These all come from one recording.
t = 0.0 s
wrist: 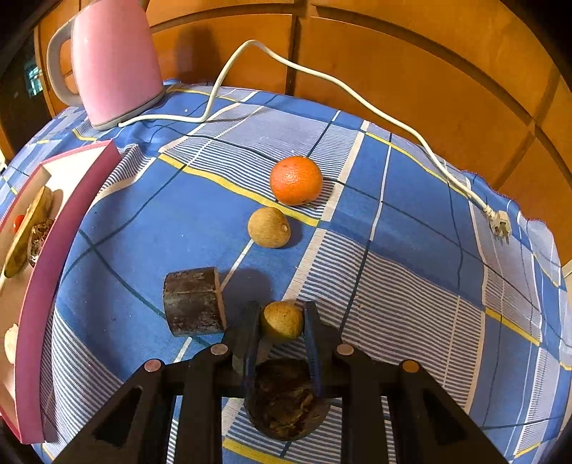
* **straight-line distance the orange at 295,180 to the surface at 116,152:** 7.2 inches.
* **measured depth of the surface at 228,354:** 2.9 inches.
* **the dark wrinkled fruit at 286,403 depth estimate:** 3.2 inches.
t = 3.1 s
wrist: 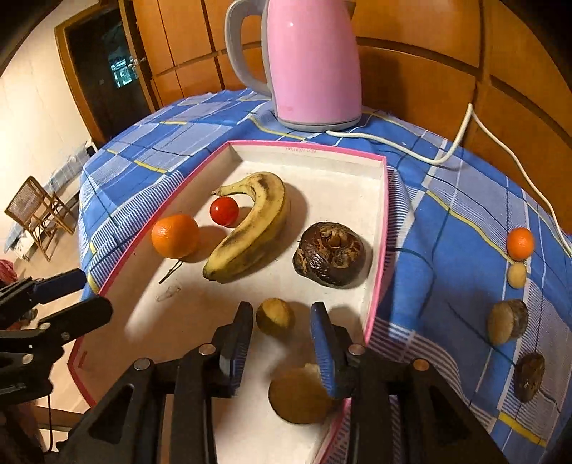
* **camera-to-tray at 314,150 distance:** 8.5 inches.
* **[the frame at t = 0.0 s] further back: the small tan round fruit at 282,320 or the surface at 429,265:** The surface at 429,265.
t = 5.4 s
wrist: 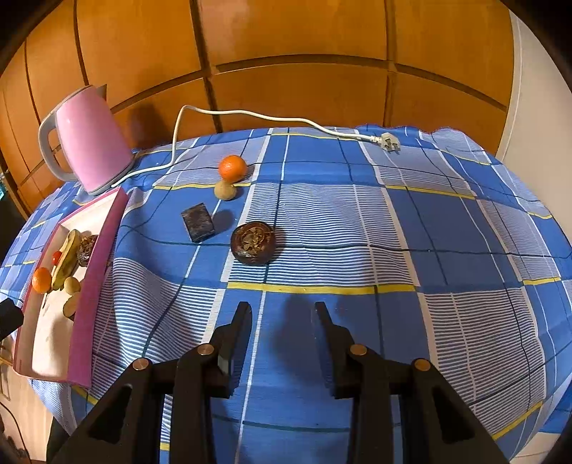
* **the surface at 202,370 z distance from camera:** 2.6 inches.
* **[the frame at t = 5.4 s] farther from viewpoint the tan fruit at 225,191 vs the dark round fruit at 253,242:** The tan fruit.
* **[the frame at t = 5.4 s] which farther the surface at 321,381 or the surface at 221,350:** The surface at 321,381.
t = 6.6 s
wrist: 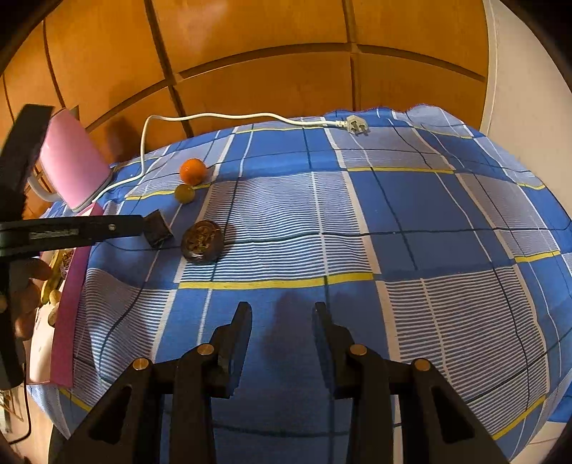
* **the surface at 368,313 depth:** 5.5 inches.
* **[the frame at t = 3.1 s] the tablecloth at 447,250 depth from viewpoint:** 6.2 inches.
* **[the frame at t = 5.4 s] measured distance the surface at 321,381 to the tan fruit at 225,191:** 8.9 inches.
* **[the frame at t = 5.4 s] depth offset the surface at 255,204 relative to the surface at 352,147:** -3.1 inches.
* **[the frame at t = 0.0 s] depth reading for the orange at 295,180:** 5.6 inches.
